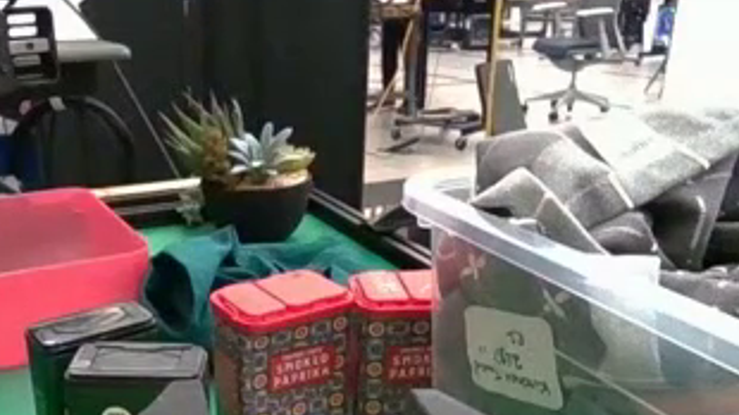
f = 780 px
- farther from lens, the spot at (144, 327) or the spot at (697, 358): the spot at (144, 327)
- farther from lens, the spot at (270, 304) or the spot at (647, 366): the spot at (270, 304)
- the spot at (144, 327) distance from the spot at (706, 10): 349cm
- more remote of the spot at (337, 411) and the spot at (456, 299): the spot at (337, 411)
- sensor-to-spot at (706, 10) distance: 343cm
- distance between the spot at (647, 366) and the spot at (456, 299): 10cm
